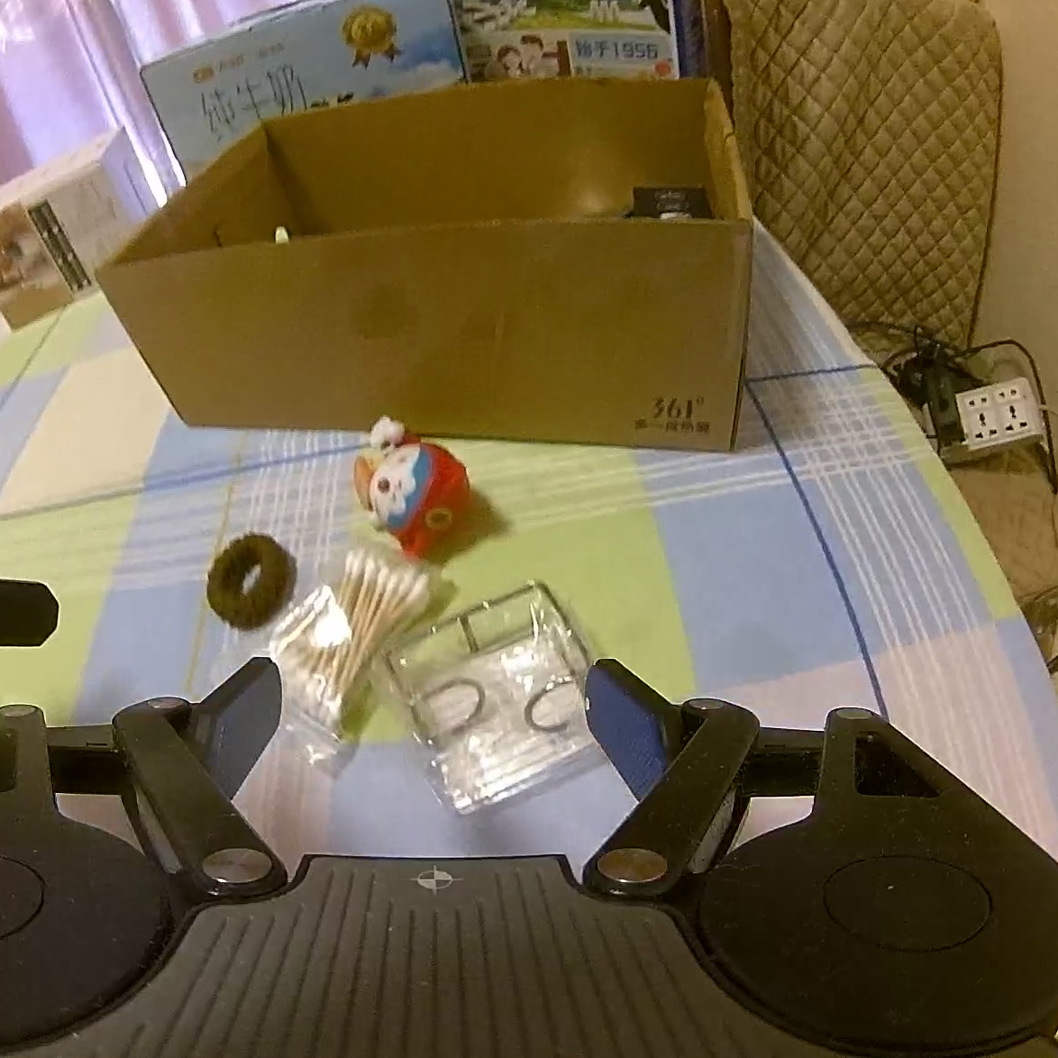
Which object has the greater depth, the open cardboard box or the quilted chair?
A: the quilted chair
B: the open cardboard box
A
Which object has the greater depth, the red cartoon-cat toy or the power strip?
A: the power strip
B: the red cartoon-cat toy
A
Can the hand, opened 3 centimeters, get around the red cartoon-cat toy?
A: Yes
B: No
B
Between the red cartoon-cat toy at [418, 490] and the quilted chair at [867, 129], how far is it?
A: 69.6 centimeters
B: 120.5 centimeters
A
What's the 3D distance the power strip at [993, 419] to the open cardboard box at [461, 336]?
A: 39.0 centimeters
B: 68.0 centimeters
B
